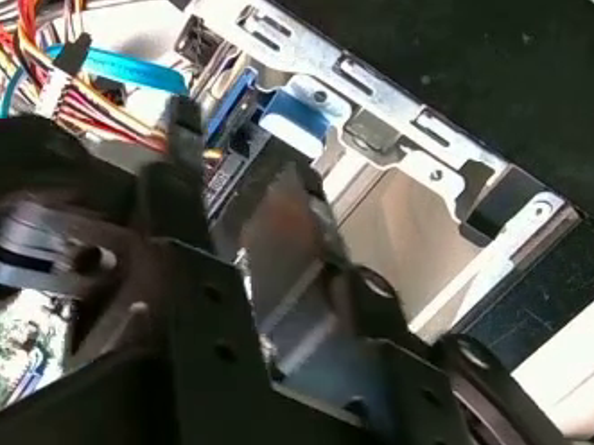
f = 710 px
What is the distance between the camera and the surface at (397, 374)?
The z-distance from the camera to the surface at (397, 374) is 0.100 metres.

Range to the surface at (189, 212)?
Seen from the camera, the surface at (189, 212) lies at a depth of 0.112 metres.

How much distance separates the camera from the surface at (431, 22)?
The surface at (431, 22) has a depth from the camera of 0.154 metres.

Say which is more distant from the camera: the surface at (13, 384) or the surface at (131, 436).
When the surface at (13, 384) and the surface at (131, 436) are compared by camera distance, the farther is the surface at (13, 384).

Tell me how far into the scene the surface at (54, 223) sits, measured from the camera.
The surface at (54, 223) is at a depth of 0.100 metres.

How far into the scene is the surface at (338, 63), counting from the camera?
The surface at (338, 63) is at a depth of 0.163 metres.

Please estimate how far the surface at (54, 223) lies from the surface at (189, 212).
The actual distance between the surface at (54, 223) and the surface at (189, 212) is close to 0.022 metres.

